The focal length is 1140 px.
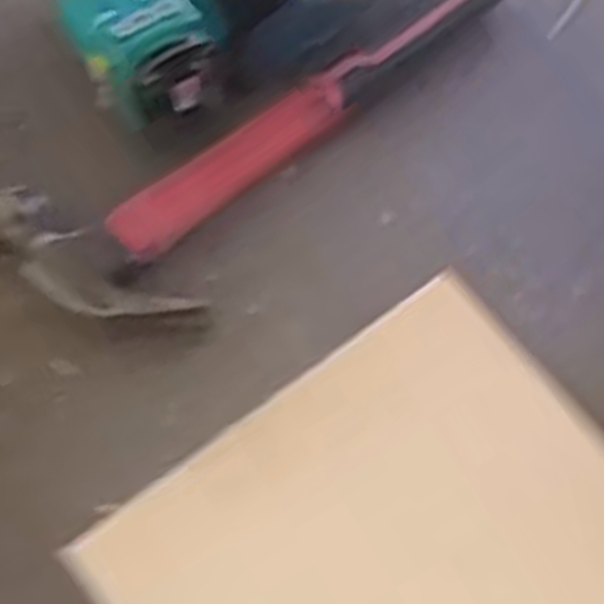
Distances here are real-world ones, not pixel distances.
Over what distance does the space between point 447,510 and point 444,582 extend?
0.034 metres

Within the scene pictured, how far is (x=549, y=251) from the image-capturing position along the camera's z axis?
60.6cm

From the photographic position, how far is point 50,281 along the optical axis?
581 millimetres

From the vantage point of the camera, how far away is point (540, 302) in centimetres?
59.3

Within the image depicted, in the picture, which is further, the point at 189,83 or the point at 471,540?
the point at 189,83

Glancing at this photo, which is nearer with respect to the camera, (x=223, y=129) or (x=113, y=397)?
(x=113, y=397)

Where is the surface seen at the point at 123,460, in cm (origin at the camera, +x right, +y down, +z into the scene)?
(-9.0, 7.9, 56.9)

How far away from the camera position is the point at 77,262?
0.588 meters

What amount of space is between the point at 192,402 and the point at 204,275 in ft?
0.226

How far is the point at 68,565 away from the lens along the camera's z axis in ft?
1.759

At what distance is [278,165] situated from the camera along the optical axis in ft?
2.078

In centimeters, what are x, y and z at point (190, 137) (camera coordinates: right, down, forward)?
(-6.1, -9.0, 63.7)

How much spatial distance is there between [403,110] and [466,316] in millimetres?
156

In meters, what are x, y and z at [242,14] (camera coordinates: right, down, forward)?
(-0.031, -0.151, 0.618)

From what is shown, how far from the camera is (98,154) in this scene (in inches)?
24.95

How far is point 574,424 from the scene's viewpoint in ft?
1.809

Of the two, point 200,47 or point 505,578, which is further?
point 200,47

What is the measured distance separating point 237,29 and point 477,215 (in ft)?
0.530

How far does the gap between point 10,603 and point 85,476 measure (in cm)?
7.1

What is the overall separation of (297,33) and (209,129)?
0.233 ft

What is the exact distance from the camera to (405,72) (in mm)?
659
